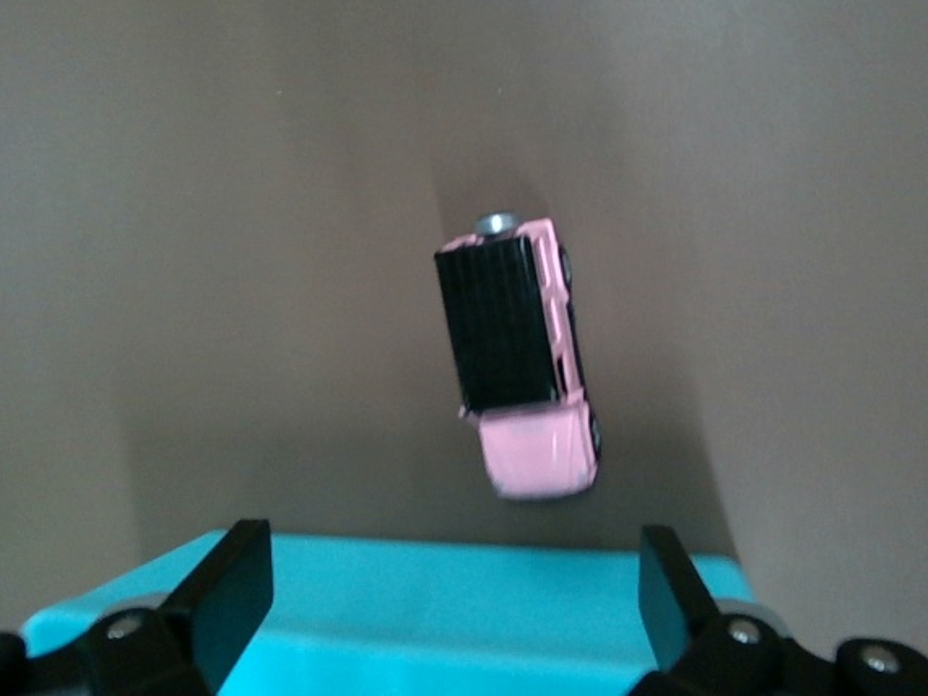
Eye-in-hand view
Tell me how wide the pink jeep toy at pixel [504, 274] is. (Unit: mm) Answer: 51
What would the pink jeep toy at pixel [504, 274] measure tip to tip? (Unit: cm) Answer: 12.9
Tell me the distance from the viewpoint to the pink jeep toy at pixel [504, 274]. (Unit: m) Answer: 0.254
